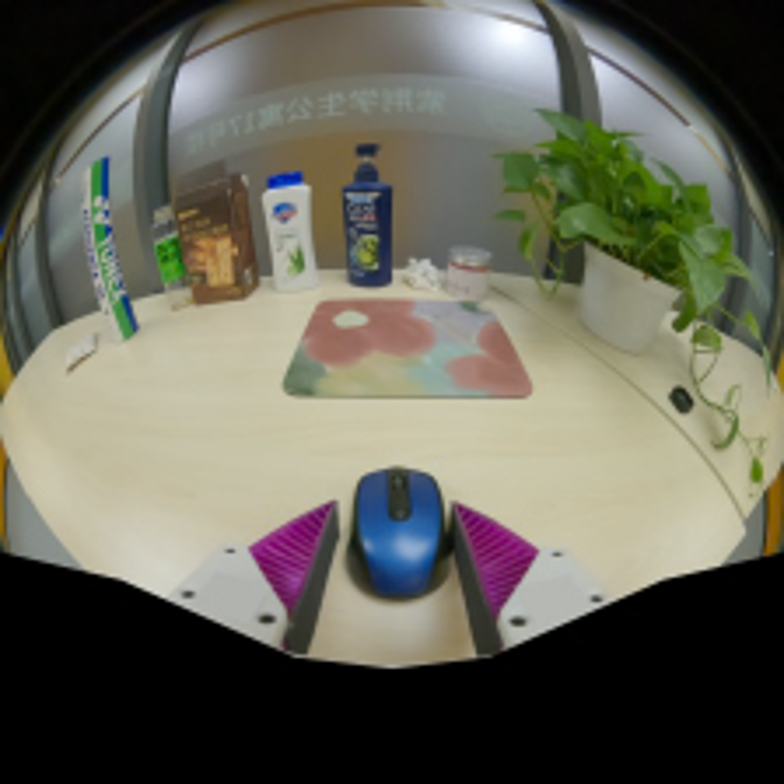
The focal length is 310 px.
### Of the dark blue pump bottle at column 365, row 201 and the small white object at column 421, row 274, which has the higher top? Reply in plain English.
It's the dark blue pump bottle.

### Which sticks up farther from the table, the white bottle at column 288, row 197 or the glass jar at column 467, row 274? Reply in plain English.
The white bottle is taller.

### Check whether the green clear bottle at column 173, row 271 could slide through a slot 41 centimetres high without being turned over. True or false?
true

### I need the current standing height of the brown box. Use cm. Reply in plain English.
I'd say 20.8 centimetres.

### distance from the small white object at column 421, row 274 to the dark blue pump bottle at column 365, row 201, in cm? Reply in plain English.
Roughly 15.0 centimetres.

